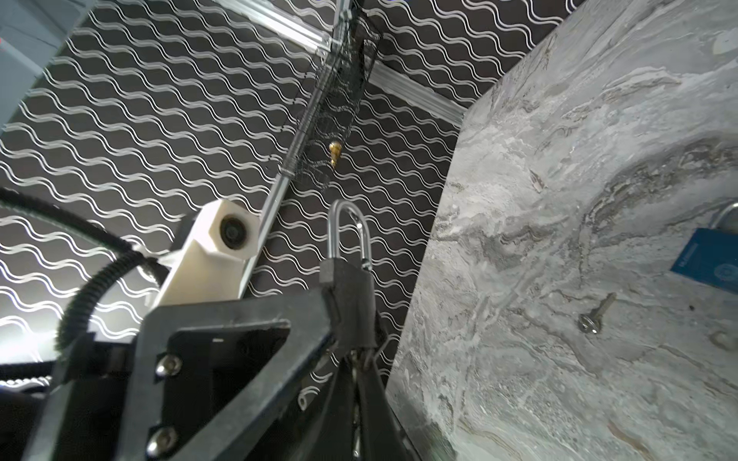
**Question:** So how far away from us is the spot at pixel [372, 392] in this picture? Answer in inches. No need to be exact. Reply in plain English.
**Answer:** Relative to the camera, the spot at pixel [372, 392] sits at a depth of 3 inches.

**Question:** What depth does the camera see the spot at pixel [337, 392] at? Answer in inches. No need to be exact. Reply in plain English.
**Answer:** The camera is separated from the spot at pixel [337, 392] by 3 inches.

**Question:** checking depth order, the spot at pixel [74, 275] or the spot at pixel [468, 428] nearer the camera? Reply in plain English.
**Answer:** Of the spot at pixel [74, 275] and the spot at pixel [468, 428], nearest the camera position is the spot at pixel [468, 428].

**Question:** Is it the spot at pixel [634, 281] or the spot at pixel [379, 58] that's farther from the camera? Reply in plain English.
**Answer:** Between the spot at pixel [634, 281] and the spot at pixel [379, 58], the object deeper in the scene is the spot at pixel [379, 58].

